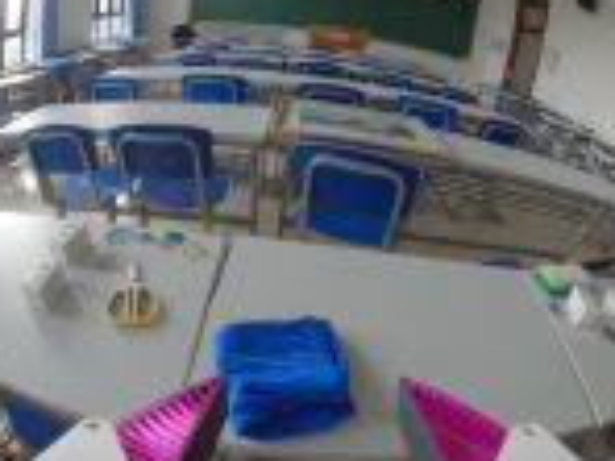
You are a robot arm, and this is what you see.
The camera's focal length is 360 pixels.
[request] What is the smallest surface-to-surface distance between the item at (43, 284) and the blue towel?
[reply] approximately 280 mm
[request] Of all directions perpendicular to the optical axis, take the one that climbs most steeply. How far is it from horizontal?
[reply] approximately 57 degrees
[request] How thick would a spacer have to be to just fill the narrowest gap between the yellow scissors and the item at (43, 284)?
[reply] approximately 89 mm
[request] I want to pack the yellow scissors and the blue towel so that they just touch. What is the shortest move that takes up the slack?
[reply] approximately 112 mm
